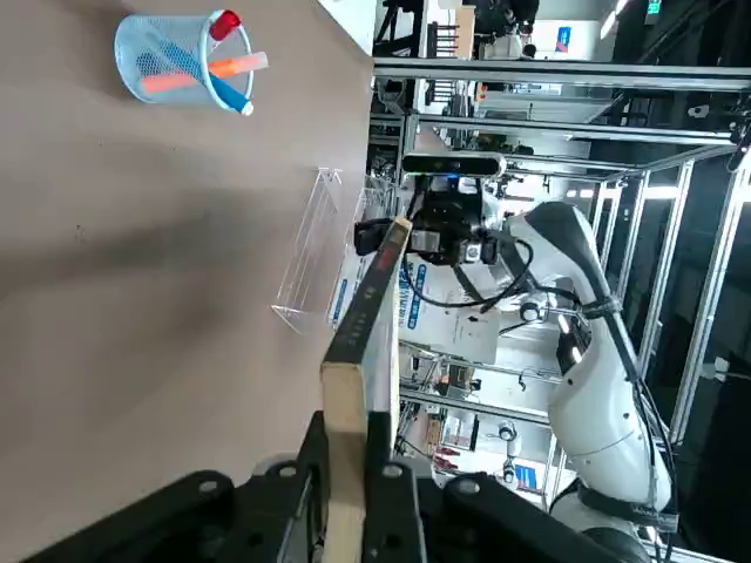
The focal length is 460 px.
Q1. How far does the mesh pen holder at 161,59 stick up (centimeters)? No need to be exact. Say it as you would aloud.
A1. Eleven centimetres.

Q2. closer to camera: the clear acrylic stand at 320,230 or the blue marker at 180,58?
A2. The blue marker.

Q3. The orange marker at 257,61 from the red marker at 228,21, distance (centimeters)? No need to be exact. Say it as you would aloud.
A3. Eight centimetres.

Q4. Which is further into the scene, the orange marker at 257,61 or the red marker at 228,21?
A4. The orange marker.

